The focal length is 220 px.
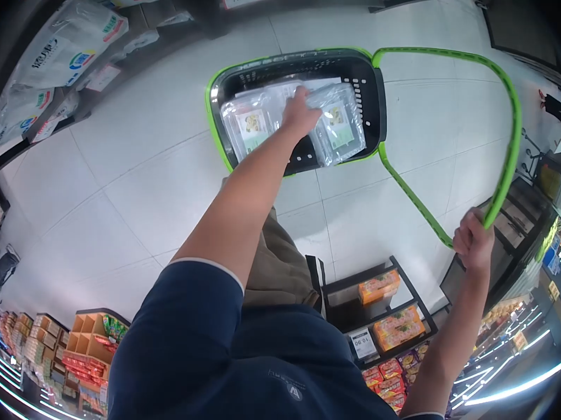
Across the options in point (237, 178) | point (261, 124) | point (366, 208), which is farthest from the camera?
point (366, 208)

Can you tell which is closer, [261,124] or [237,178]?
[237,178]

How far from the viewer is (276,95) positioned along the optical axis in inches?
20.82

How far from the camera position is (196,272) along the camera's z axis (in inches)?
7.28

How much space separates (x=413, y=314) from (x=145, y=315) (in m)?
1.825

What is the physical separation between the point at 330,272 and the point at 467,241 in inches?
59.49

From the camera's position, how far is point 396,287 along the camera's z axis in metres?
1.654

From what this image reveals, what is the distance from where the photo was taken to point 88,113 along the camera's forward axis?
70.7cm

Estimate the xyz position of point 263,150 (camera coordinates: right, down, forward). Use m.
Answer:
(-0.027, -0.093, 0.328)

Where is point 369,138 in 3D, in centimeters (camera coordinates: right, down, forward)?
(30.8, -24.7, 66.5)

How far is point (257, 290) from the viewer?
0.427m

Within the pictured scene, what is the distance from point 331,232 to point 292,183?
512mm

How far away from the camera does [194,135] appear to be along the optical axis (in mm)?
933

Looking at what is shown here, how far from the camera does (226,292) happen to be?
0.186m

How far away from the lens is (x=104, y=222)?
114.6cm

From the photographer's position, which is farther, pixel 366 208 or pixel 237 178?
pixel 366 208

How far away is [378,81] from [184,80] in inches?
30.38

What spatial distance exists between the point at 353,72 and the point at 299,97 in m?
0.367

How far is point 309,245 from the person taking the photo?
57.80 inches

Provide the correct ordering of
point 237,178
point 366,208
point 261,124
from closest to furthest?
point 237,178, point 261,124, point 366,208

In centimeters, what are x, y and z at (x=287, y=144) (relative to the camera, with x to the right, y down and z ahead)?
(1.3, -11.4, 36.2)

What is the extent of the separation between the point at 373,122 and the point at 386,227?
1.265m
